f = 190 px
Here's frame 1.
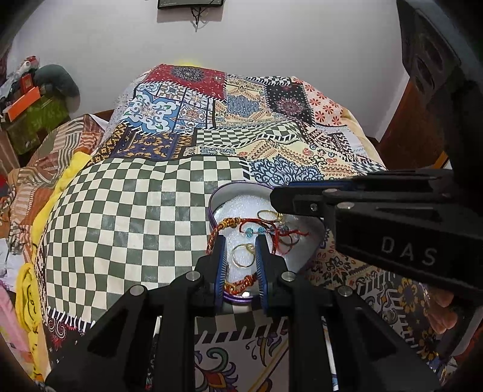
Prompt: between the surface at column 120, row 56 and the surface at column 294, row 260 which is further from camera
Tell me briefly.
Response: The surface at column 120, row 56 is the farther one.

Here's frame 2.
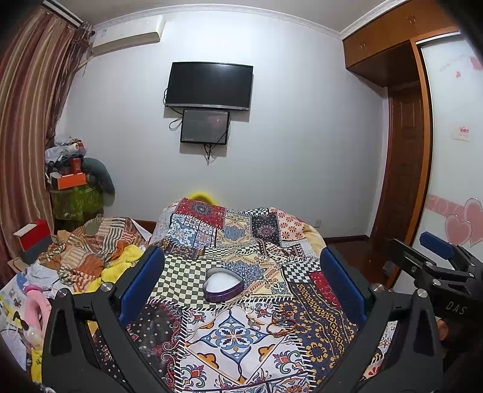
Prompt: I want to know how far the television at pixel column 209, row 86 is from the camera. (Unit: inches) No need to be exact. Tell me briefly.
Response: 54 inches from the camera.

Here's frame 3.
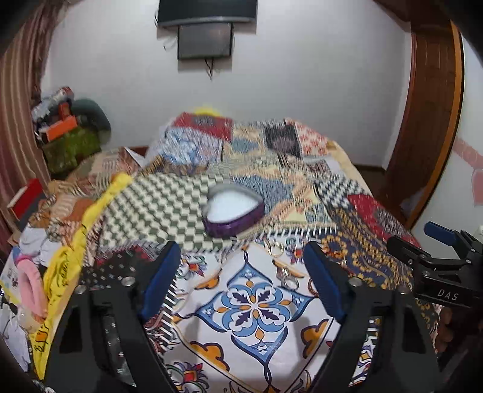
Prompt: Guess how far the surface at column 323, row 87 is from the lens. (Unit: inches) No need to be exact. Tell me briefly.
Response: Estimated at 51 inches.

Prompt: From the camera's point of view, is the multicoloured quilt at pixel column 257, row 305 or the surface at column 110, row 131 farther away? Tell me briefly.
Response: The surface at column 110, row 131 lies farther out.

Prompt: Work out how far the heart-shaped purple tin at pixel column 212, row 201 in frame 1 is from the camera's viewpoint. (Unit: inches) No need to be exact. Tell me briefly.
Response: Approximately 6 inches.

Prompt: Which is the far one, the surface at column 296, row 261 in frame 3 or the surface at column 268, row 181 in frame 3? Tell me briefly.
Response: The surface at column 268, row 181 in frame 3 is farther.

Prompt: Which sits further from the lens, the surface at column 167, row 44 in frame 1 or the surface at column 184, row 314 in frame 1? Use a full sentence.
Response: I'd go with the surface at column 167, row 44 in frame 1.

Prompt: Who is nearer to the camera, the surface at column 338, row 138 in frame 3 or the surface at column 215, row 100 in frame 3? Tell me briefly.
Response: That's the surface at column 215, row 100 in frame 3.

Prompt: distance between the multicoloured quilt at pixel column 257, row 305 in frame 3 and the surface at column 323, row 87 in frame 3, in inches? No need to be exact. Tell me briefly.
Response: 66 inches

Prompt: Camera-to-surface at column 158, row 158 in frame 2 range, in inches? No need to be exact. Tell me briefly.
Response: Approximately 60 inches.

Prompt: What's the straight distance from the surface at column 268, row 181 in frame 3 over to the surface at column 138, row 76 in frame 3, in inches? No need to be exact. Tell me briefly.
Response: Best guess: 57 inches.

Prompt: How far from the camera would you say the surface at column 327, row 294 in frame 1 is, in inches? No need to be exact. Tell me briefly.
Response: Its depth is about 3 inches.

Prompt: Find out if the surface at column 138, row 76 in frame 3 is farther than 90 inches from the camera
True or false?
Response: false

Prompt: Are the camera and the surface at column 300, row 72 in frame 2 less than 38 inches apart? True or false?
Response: false

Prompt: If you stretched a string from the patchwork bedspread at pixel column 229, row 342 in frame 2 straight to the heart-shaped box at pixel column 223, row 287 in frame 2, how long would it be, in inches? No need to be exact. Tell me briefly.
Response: That's roughly 7 inches.

